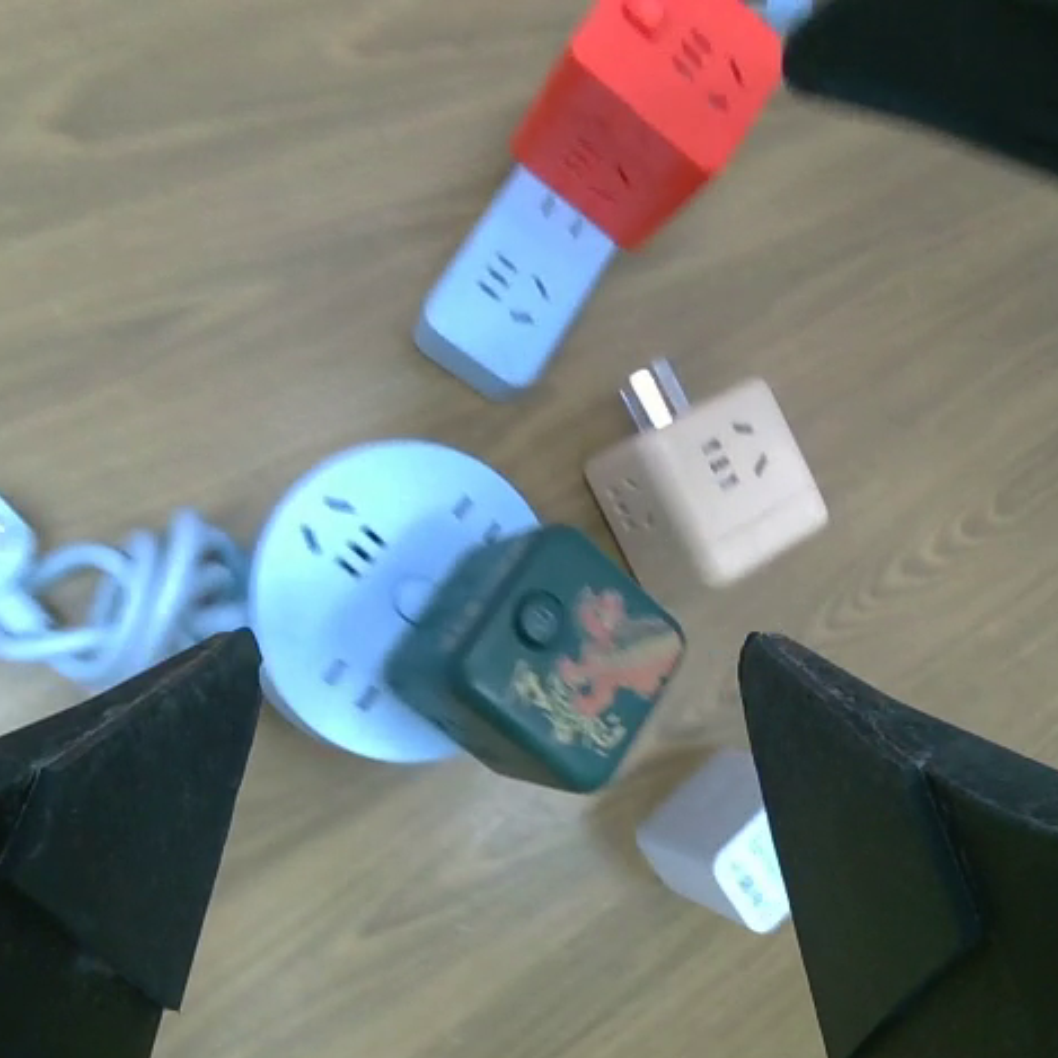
From the camera's view, a person staring at the round white socket hub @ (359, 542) hears 'look at the beige cube adapter @ (704, 495)'. Which way do they turn, left or right?
right
Does nudging the beige cube adapter @ (704, 495) toward the left edge of the picture mean closing in on the dark green cube adapter @ (540, 655) sideways?
yes
If objects in the photo were listed from top to bottom, which of the beige cube adapter @ (704, 495) or the dark green cube adapter @ (540, 655) would come later?
the dark green cube adapter
Does hugging the right side of the frame give more or less clearance from the round white socket hub than hugging the left side?
more
